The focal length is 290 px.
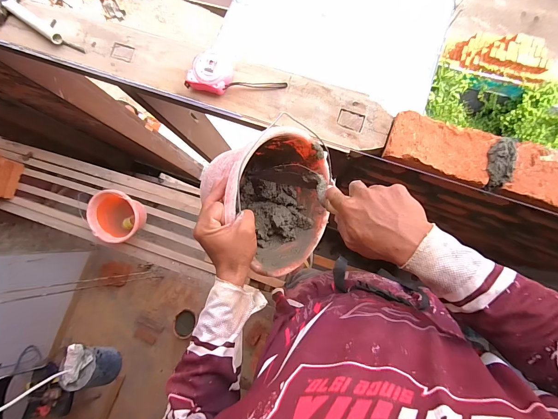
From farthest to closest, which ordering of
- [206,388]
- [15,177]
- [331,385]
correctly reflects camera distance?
[15,177]
[206,388]
[331,385]

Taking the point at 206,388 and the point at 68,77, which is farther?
the point at 68,77

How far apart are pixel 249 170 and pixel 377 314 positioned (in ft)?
1.211

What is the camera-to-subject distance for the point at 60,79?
1119 mm

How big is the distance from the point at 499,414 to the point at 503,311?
13.1cm

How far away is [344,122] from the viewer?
0.623 m

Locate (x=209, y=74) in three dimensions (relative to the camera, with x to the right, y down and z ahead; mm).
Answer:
(-147, -285, 612)

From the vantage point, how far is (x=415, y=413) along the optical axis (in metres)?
0.191

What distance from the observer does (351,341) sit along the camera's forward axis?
27.8cm

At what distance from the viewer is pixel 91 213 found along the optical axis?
141.0 cm

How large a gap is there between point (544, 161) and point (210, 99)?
2.201ft

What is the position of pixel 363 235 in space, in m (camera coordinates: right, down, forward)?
(0.099, 0.030, 0.347)

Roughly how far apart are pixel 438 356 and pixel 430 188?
22.15 inches

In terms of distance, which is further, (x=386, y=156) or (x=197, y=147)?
(x=197, y=147)

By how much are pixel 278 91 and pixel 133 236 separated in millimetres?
1178

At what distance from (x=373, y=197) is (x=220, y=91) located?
0.430m

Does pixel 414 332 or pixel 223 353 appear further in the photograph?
pixel 223 353

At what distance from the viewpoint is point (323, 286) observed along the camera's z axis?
49.8 centimetres

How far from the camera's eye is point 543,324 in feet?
0.911

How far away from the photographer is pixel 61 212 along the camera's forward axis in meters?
1.929

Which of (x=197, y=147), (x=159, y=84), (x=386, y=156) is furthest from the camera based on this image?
(x=197, y=147)

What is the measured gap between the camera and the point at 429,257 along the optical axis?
0.310 m

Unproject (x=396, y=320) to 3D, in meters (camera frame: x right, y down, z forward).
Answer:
(0.130, 0.122, 0.329)
